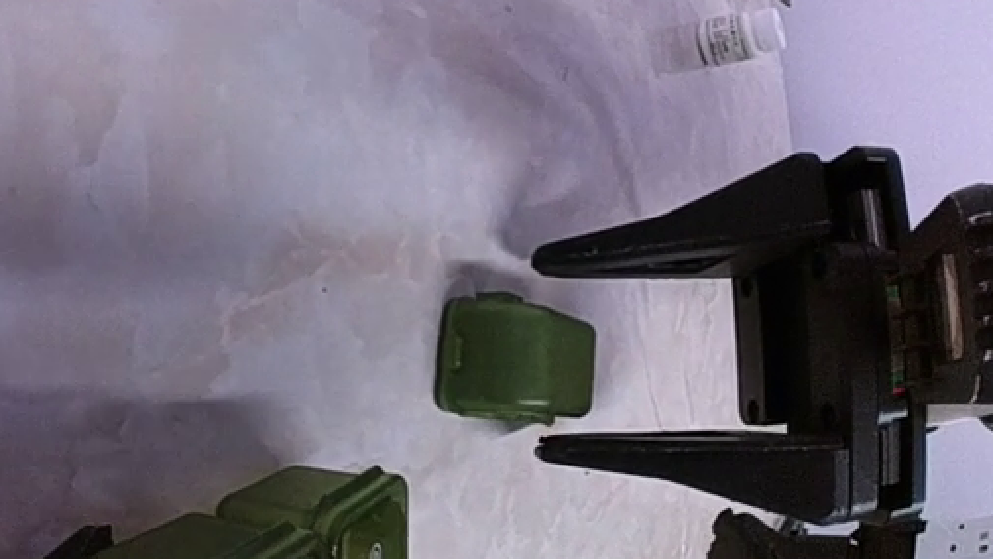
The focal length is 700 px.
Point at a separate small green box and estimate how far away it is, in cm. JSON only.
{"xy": [516, 359], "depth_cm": 16.0}
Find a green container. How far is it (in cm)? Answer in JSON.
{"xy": [358, 512], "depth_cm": 10.5}
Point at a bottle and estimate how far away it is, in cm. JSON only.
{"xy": [734, 36], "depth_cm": 36.9}
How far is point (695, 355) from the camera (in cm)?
32.4
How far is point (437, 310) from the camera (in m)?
0.167
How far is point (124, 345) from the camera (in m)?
0.104
